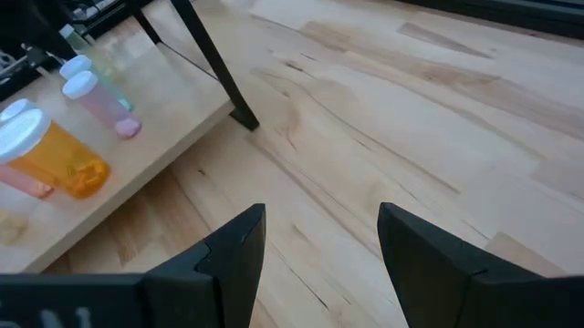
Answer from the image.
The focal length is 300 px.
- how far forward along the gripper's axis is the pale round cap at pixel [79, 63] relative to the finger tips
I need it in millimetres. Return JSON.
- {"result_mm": 178}
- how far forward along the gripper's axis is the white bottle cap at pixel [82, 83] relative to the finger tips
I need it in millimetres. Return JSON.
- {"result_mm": 148}
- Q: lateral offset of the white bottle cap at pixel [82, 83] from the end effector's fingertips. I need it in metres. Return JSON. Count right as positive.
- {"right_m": -0.179}
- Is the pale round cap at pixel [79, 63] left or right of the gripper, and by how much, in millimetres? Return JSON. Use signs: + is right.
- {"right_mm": -198}
